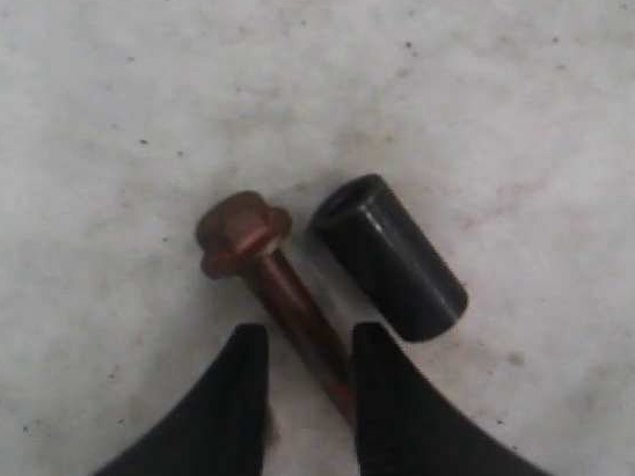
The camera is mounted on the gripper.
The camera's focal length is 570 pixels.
Q: Give me the direct distance from the spot at x=411, y=312 to the copper-coloured bolt located at x=276, y=284. Measure in inches. Just the number.
A: 1.1
Q: Determine the distance from the spot at x=567, y=442 to the short black sleeve located at x=388, y=258. Measure in inches. Just the number.
A: 3.2
Q: What's the depth to the copper-coloured bolt located at x=276, y=284, in inches? Just the number.
A: 4.5
Q: What's the straight distance from the spot at x=88, y=121 over to the spot at x=560, y=407, in inches? Just the number.
A: 5.2
Q: Going by depth from the camera, is the spot at x=544, y=255 the nearer one relative to the short black sleeve located at x=388, y=258? (Y/N)
A: N
Q: In this picture, how far from the camera is the spot at x=411, y=312, in inches? Just the number.
A: 4.6
Q: How far into the scene is the spot at x=560, y=407, counting from the camera, in inches? Just the number.
A: 5.9
Q: is the spot at x=64, y=386 behind the spot at x=175, y=7 depth-wise
(Y/N)
A: Y
